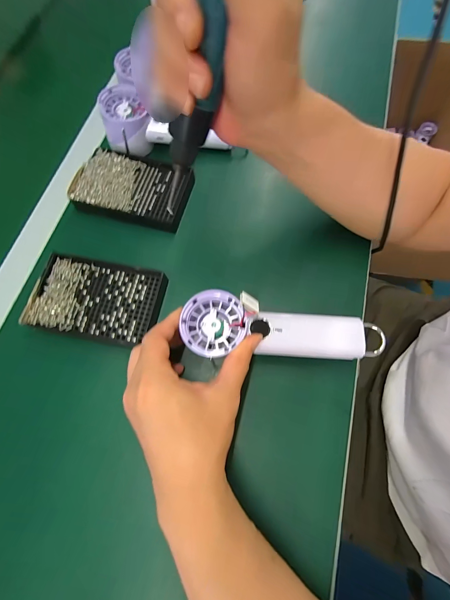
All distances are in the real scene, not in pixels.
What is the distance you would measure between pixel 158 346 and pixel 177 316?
1.54 inches

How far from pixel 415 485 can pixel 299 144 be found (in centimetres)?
33.4

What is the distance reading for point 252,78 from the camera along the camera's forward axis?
0.165 metres

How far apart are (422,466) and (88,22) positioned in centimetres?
162.7

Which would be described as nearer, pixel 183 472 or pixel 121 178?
pixel 183 472

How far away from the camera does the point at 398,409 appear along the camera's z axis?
1.105 ft

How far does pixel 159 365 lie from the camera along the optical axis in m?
0.220

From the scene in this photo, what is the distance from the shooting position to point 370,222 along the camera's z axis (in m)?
0.304

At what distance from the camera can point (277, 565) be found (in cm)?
20.8

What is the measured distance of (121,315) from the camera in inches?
12.23

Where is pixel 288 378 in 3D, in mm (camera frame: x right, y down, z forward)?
(72, 89, 323)

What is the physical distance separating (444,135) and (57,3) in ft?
5.211

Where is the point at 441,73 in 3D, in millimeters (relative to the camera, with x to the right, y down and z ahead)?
(792, -830, 1037)

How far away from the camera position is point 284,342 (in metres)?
0.273

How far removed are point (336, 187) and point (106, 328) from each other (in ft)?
0.891

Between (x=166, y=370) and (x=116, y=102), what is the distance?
1.166 feet

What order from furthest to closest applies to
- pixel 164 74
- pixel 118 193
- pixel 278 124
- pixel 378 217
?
pixel 118 193 > pixel 378 217 > pixel 278 124 > pixel 164 74

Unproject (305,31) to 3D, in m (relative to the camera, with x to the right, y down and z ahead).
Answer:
(0.175, -0.581, 0.612)

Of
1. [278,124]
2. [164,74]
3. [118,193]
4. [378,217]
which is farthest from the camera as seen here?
[118,193]

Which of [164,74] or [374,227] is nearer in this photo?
[164,74]

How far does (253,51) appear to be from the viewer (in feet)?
0.494

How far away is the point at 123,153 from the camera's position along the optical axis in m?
0.382

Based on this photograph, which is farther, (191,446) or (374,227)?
(374,227)
